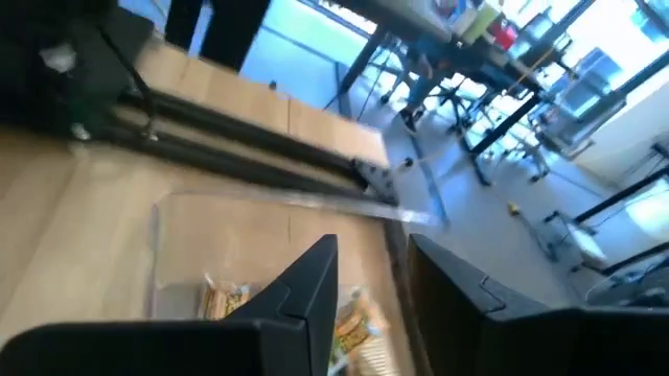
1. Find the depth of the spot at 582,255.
2.678 m
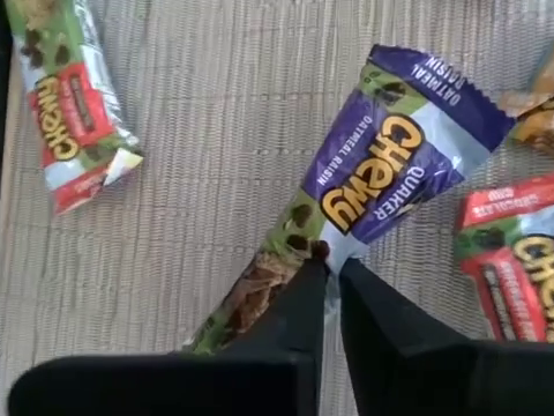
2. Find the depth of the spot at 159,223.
0.140 m
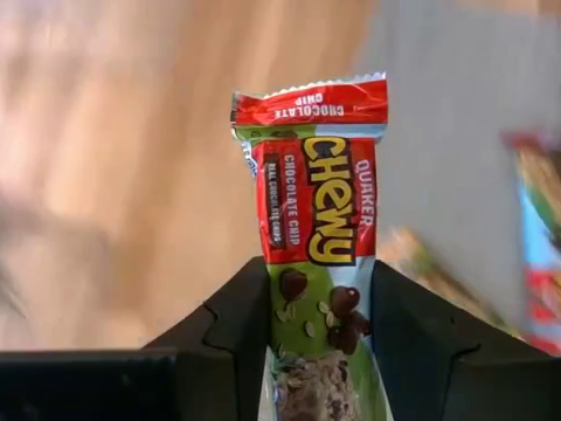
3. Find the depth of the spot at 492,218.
0.229 m
